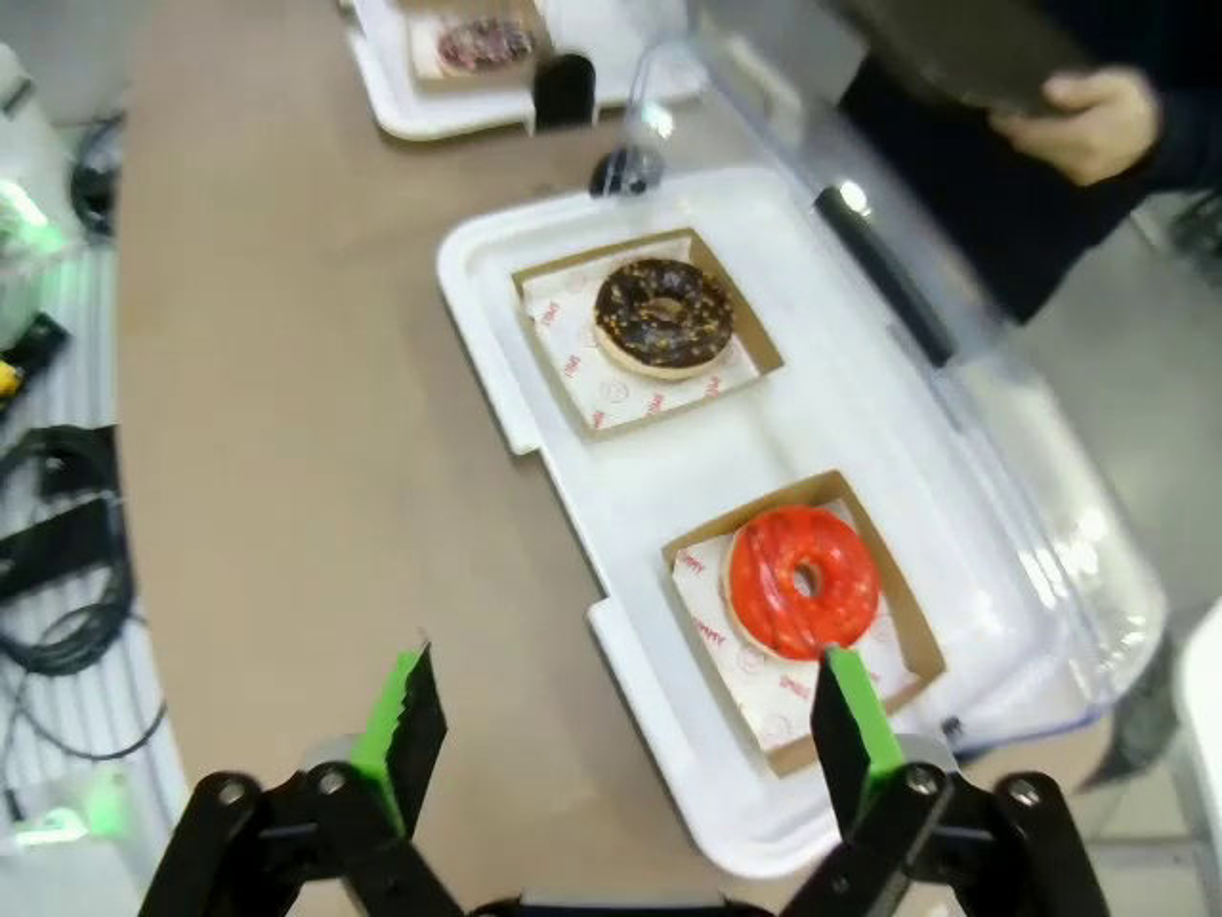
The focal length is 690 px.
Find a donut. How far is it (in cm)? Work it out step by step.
Location: (799, 568)
Opposite edges: (801, 507), (801, 660)
Size in pixels = 660 − 507 = 153 px
Real size ≈ 8.9 cm
Depth = focal length × real size / size in pixels = 690 × 8.9 / 153 = 40.1 cm
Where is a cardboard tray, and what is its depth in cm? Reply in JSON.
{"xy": [825, 488], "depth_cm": 41.6}
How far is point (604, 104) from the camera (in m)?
0.545
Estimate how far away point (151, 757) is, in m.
0.434
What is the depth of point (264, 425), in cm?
41.0
